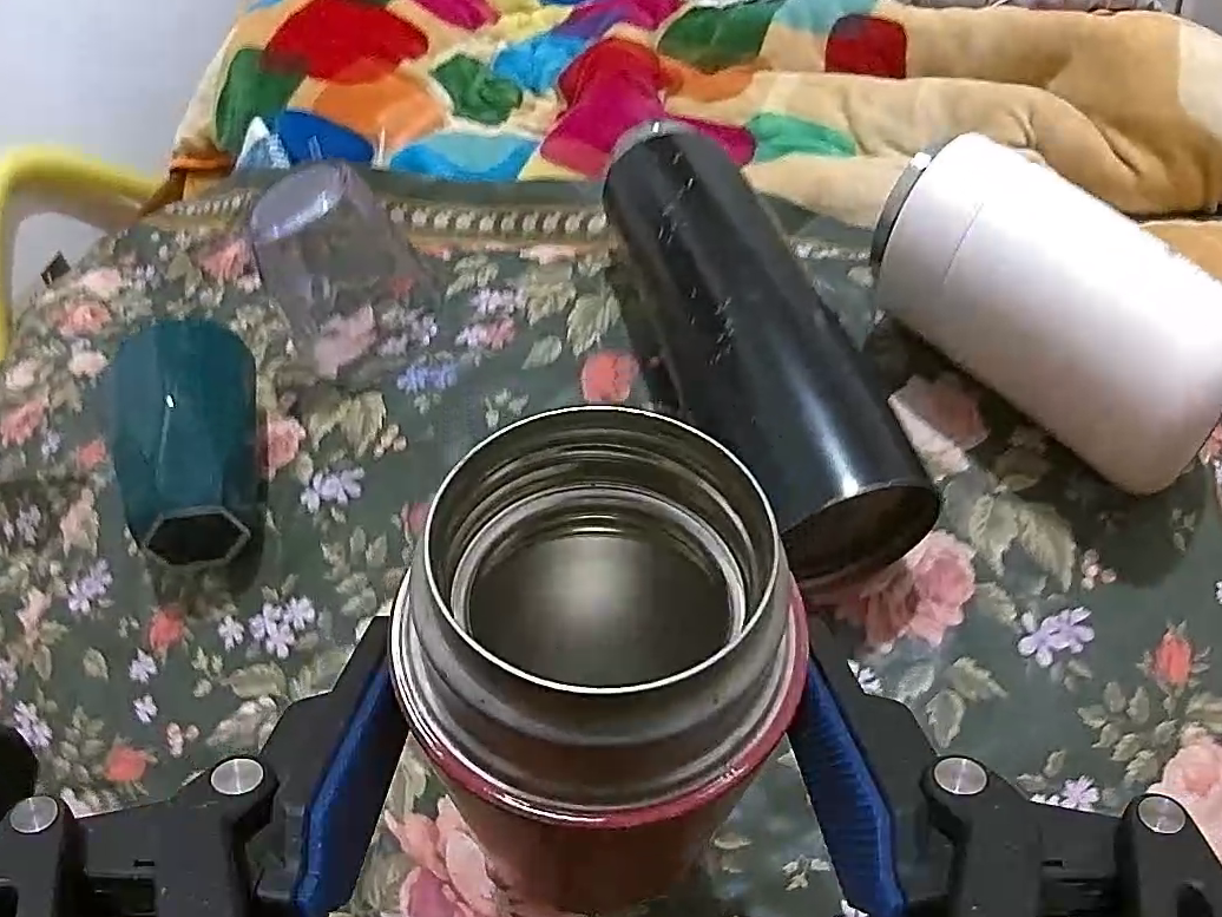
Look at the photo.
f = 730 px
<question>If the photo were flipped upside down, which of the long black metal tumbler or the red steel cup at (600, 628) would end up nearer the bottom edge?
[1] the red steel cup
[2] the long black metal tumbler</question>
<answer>[2] the long black metal tumbler</answer>
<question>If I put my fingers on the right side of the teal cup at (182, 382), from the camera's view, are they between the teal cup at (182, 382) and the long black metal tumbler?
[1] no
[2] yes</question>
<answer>[2] yes</answer>
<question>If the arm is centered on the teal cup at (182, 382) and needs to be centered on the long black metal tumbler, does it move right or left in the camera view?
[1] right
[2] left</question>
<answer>[1] right</answer>
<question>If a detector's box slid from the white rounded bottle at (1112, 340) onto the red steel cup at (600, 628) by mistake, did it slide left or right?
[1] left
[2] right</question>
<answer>[1] left</answer>
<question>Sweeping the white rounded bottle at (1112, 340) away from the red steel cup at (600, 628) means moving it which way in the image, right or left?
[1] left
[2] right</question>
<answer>[2] right</answer>
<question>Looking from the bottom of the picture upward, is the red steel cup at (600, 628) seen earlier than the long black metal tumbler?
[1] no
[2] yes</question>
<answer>[2] yes</answer>
